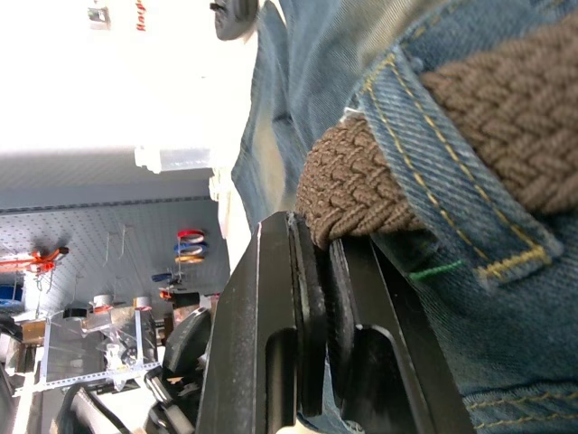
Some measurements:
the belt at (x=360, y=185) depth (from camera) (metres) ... 0.069
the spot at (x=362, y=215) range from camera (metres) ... 0.067
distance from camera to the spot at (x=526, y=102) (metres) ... 0.059
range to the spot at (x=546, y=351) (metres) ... 0.070
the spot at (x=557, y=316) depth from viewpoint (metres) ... 0.064
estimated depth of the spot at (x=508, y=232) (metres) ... 0.060
